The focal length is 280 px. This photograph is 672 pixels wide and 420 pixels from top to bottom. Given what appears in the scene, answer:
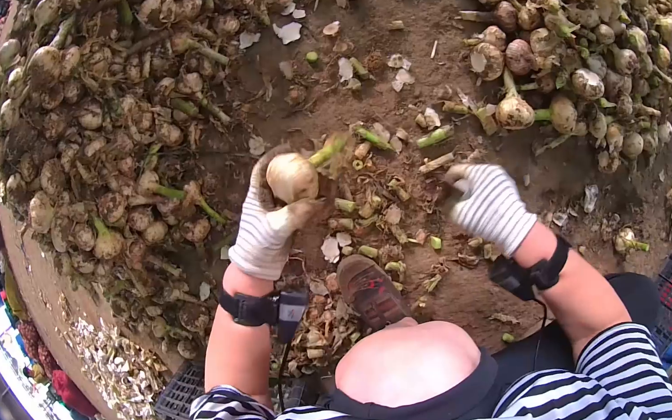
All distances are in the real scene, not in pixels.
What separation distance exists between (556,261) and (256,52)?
533mm

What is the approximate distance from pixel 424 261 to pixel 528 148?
11.11 inches

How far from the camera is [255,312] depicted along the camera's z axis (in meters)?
0.285

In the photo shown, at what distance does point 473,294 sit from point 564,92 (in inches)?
16.63

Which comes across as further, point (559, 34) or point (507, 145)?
point (507, 145)

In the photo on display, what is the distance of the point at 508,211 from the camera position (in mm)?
246

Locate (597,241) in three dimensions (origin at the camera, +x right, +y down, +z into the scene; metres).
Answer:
(0.610, 0.084, 0.427)

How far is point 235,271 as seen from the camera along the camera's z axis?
28.6 cm

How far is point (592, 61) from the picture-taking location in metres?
0.236

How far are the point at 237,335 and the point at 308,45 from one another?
1.418 ft

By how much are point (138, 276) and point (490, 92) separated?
0.774m

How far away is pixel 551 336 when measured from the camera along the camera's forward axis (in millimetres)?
343

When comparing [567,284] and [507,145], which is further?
[507,145]

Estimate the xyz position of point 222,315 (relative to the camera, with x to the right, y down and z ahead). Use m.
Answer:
(-0.133, 0.121, 0.283)

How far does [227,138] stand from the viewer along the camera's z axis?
45.8 centimetres

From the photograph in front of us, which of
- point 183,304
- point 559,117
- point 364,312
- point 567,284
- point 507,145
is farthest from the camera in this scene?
point 183,304

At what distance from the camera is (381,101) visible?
410mm

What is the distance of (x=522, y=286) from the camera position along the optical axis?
0.268 metres

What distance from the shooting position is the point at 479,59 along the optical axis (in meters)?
0.331

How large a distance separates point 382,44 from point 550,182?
1.327 ft

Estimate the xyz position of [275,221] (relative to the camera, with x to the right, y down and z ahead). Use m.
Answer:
(-0.060, 0.011, 0.271)

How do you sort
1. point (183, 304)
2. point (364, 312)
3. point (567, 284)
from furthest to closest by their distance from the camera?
point (183, 304), point (364, 312), point (567, 284)

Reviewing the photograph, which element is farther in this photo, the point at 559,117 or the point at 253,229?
the point at 559,117
